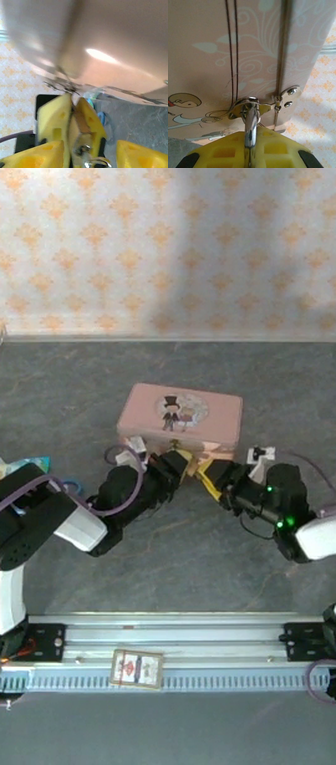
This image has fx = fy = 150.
Need the left-right offset of the small silvery-grey key at pixel [96, 165] wrt the fingertips. (in millimetres)
-> 5 millimeters to the right
As seen by the hand camera, should the hand move up or down to line up on the small silvery-grey key at pixel [96, 165]?
[1] up
[2] down
-> 2
Tell me how much farther the gripper must advance to line up with the small silvery-grey key at pixel [96, 165]. (in millimetres)
-> 20 millimeters
